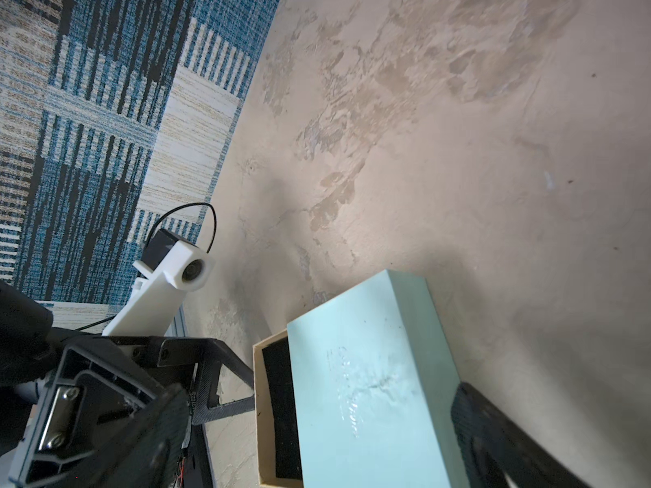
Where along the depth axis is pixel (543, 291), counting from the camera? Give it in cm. 12.3 centimetres
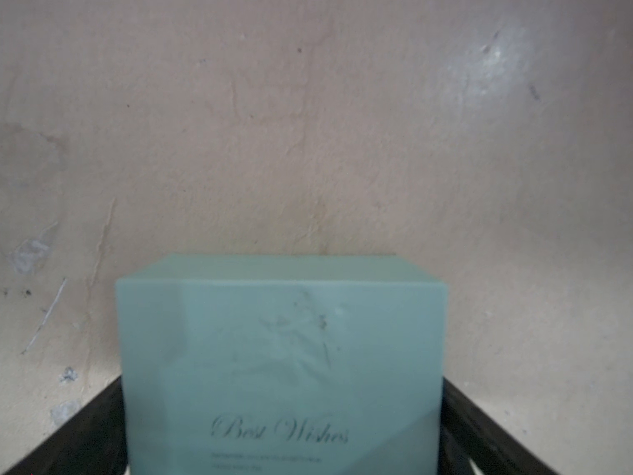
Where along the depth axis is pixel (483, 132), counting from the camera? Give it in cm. 11.5 centimetres
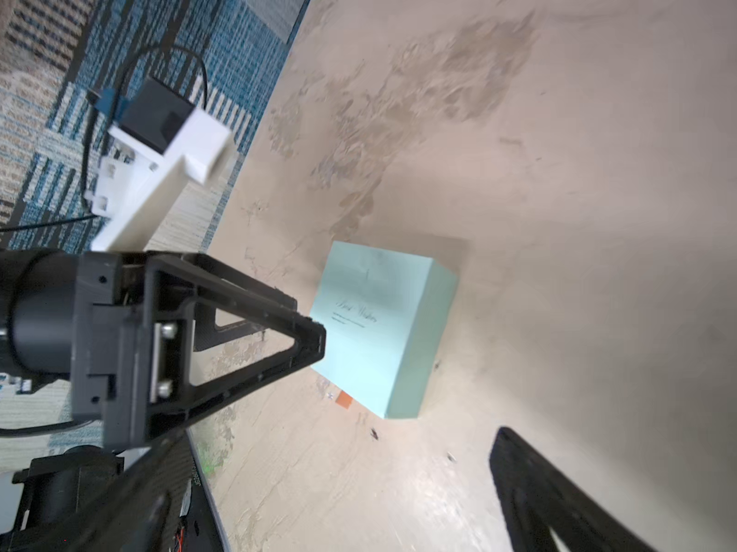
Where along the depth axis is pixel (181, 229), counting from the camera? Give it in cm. 55.1 centimetres
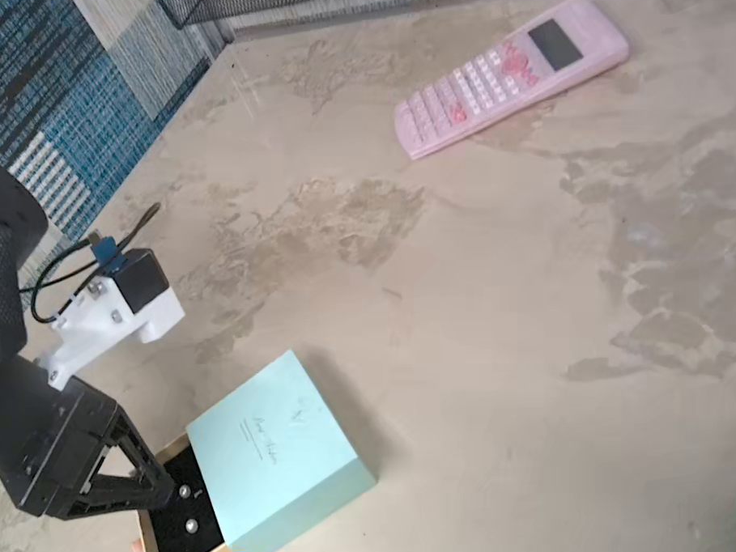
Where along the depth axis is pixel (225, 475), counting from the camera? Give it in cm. 33.1 centimetres
